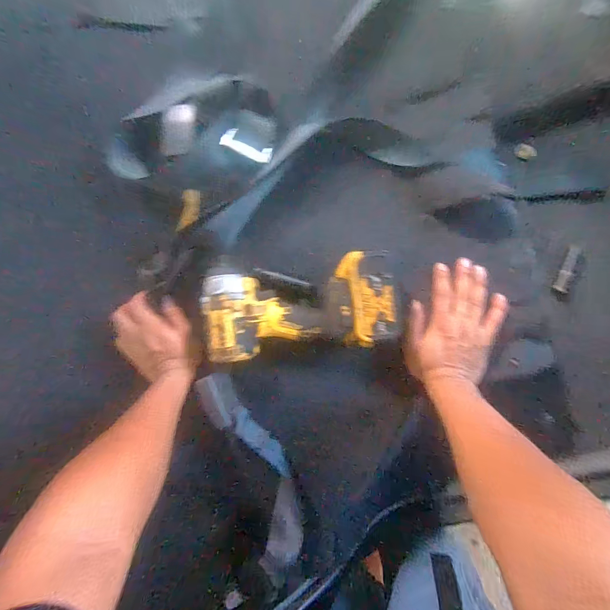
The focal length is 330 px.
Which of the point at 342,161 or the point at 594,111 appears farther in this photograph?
the point at 594,111

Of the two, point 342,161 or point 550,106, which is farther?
point 550,106

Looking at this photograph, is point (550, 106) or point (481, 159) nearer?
point (481, 159)

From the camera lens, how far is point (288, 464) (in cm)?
46.8

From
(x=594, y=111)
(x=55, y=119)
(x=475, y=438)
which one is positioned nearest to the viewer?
(x=475, y=438)

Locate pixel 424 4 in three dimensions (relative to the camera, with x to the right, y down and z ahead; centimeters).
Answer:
(14.6, -36.7, 40.9)

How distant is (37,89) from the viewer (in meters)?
0.385

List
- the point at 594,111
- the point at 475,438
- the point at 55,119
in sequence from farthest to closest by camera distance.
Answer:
the point at 594,111
the point at 55,119
the point at 475,438

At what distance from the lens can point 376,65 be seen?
0.425 metres

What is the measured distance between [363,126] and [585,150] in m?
0.412

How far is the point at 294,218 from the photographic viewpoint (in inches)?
18.01

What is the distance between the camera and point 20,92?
375mm

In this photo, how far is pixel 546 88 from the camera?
0.547 metres

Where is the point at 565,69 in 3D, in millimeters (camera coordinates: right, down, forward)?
(417, -376, 535)

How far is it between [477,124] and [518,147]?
23.2 cm

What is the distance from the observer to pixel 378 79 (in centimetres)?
42.7

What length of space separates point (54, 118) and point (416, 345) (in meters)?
0.518

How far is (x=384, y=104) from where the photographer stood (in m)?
0.430

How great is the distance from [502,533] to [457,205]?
13.76 inches

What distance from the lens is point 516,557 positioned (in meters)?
0.224

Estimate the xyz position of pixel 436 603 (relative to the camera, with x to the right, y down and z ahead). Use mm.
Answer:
(189, 431, 483)

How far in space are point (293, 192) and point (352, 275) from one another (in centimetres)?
15.2

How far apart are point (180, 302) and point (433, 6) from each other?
1.605ft
